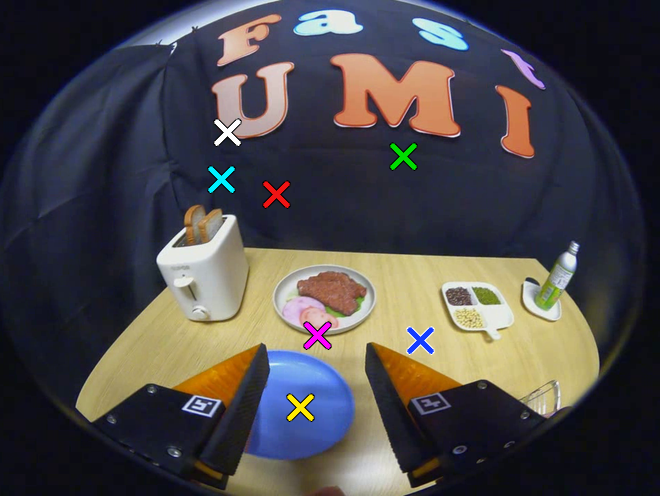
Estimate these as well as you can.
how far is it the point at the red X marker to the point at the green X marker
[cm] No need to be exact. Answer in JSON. {"answer_cm": 40}
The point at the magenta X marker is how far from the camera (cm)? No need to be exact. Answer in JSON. {"answer_cm": 35}
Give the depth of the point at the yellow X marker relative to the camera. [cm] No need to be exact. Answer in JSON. {"answer_cm": 22}
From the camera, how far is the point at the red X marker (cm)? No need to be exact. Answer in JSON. {"answer_cm": 68}
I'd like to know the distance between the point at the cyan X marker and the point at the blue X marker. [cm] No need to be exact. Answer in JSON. {"answer_cm": 79}
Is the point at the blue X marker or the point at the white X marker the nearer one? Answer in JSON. {"answer": "point at the blue X marker"}
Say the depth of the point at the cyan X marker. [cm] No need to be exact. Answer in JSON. {"answer_cm": 69}
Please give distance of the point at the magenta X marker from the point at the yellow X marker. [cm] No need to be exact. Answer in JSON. {"answer_cm": 15}
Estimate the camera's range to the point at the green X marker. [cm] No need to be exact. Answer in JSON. {"answer_cm": 54}
